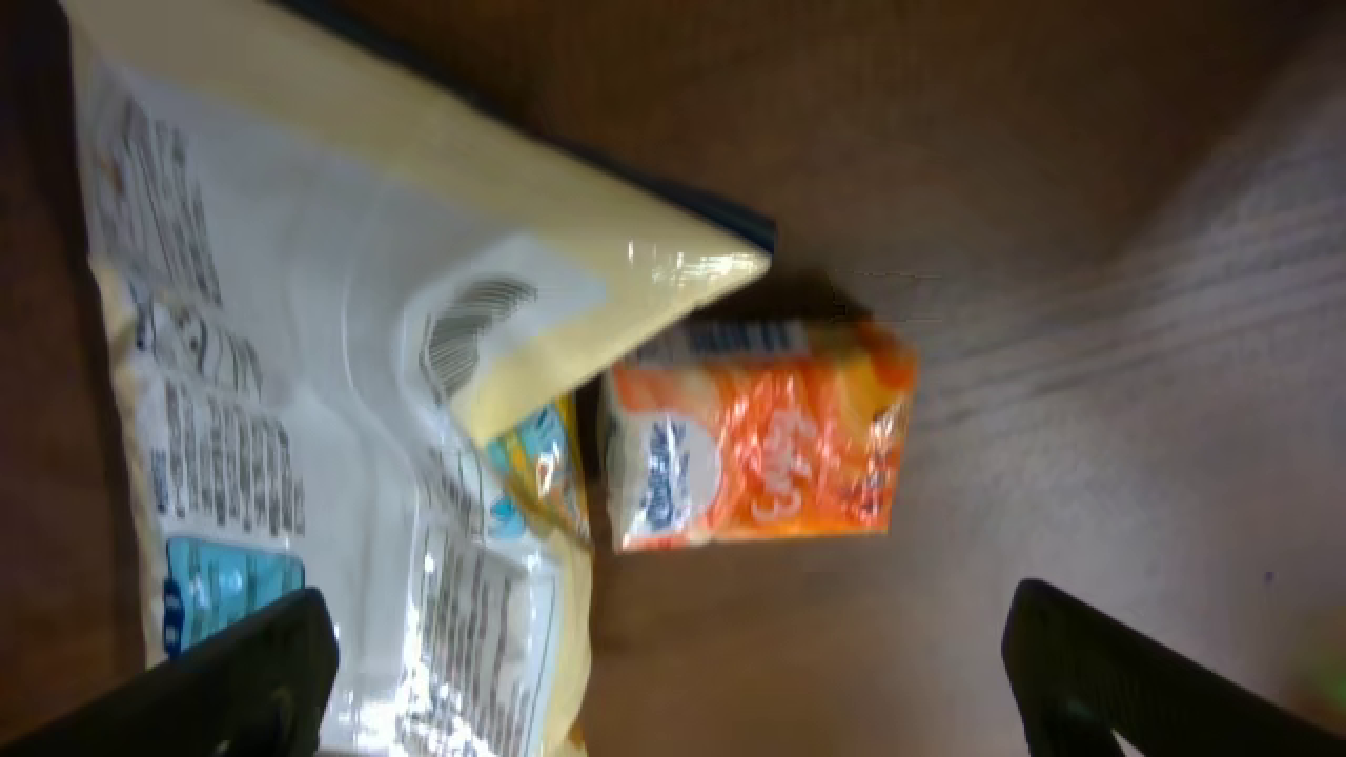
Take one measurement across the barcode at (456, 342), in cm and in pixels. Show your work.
Actual span ≈ 2.1 cm
Edge pixels: (429, 377), (506, 280)
Span in pixels = sqrt((506 - 429)^2 + (377 - 280)^2) = 124 px
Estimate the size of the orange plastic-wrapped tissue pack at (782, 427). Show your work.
Actual span ≈ 7.4 cm
Edge pixels: (602, 441), (904, 419)
Span in pixels = sqrt((904 - 602)^2 + (441 - 419)^2) = 303 px
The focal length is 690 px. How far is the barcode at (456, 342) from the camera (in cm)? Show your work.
Depth = focal length * actual span / span in pixels = 690 * 2.1 / 124 = 11.7 cm
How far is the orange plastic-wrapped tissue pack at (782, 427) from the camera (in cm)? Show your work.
Depth = focal length * actual span / span in pixels = 690 * 7.4 / 303 = 16.9 cm
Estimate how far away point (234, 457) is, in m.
0.155
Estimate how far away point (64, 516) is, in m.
0.181
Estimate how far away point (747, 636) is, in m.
0.234
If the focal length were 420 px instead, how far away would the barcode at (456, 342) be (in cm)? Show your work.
Depth = focal length * actual span / span in pixels = 420 * 2.1 / 124 = 7.1 cm
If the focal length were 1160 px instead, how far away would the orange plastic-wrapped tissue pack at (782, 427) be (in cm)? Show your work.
Depth = focal length * actual span / span in pixels = 1160 * 7.4 / 303 = 28.3 cm
